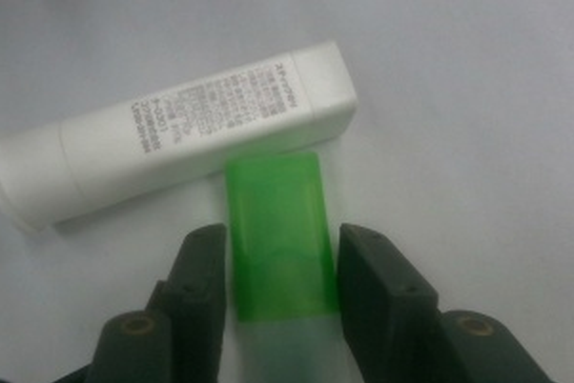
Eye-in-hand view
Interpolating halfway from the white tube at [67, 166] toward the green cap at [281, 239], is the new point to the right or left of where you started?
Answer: right
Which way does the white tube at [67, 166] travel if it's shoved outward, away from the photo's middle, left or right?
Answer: left
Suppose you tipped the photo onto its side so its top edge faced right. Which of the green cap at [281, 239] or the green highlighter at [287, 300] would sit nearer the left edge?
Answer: the green highlighter
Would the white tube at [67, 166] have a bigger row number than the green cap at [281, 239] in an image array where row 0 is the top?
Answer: no
